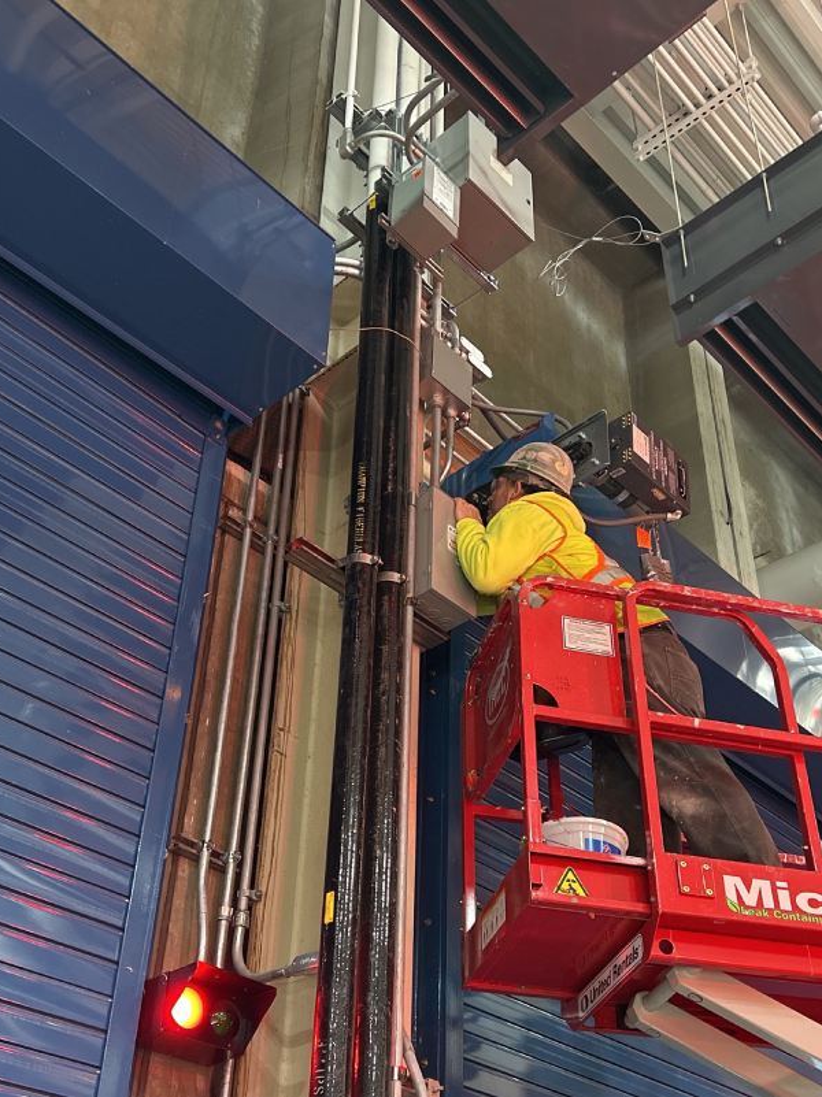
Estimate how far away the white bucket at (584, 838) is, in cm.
442.2
